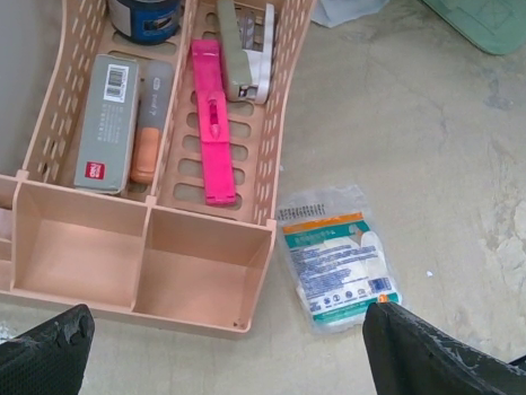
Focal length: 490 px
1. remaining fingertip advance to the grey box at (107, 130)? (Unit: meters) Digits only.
0.209
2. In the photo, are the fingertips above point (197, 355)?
yes
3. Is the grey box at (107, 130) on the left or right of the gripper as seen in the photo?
left
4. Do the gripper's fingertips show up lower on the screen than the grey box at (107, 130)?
yes
